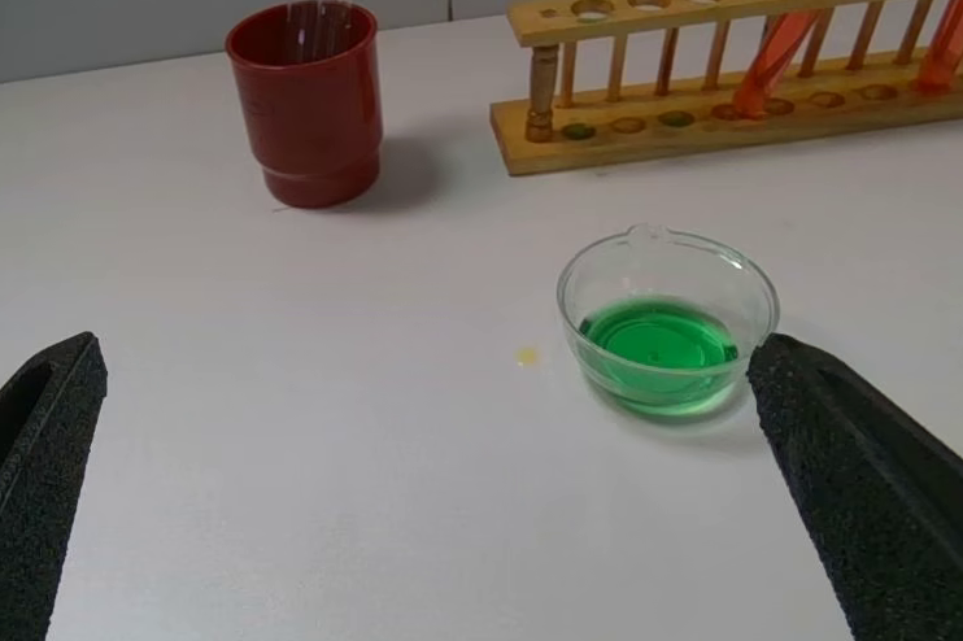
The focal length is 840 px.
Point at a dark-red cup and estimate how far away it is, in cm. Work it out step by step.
Position in the image: (309, 101)
Edges: (242, 108), (378, 101)
Span in pixels = √((378 - 242)² + (108 - 101)²) = 136 px
Physical span ≈ 7.3 cm
Depth = focal length × physical span / span in pixels = 840 × 7.3 / 136 = 45.1 cm
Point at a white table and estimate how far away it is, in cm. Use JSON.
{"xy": [343, 548], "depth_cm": 32.7}
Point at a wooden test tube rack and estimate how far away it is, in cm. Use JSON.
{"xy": [666, 104], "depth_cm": 49.8}
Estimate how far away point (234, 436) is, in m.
0.371
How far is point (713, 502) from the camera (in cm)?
32.4
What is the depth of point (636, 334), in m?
0.385
